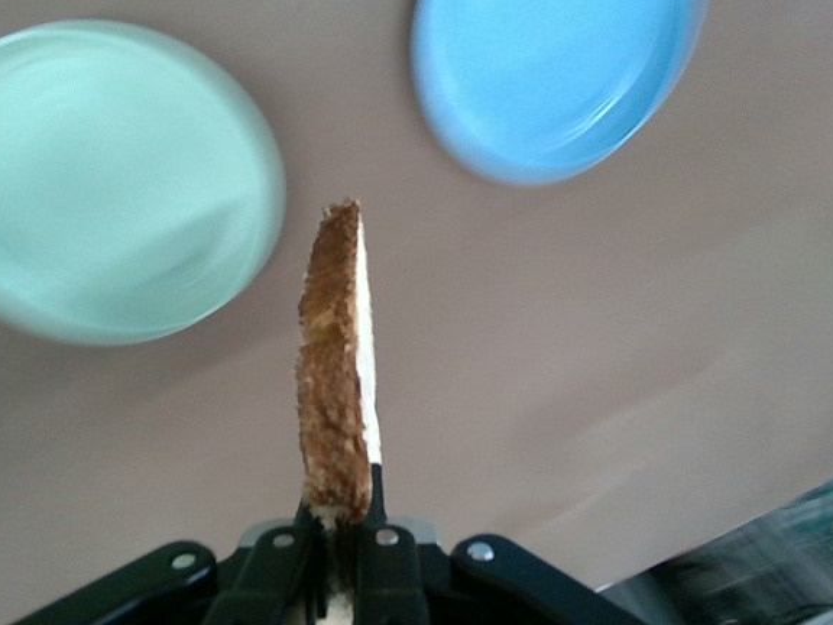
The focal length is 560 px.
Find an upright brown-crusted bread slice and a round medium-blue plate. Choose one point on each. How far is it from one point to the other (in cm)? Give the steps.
Upright brown-crusted bread slice: pixel (337, 379), depth: about 11.8 cm
Round medium-blue plate: pixel (560, 47), depth: about 38.8 cm
Offset across the image: about 22.8 cm
Depth offset = 38.8 - 11.8 = 27.0 cm
Total distance = sqrt(offset across the image^2 + depth offset^2) = sqrt(22.8^2 + 27.0^2) = 35.3 cm
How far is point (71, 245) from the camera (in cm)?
36.5
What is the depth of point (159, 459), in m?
0.470
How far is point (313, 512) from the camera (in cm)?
12.7
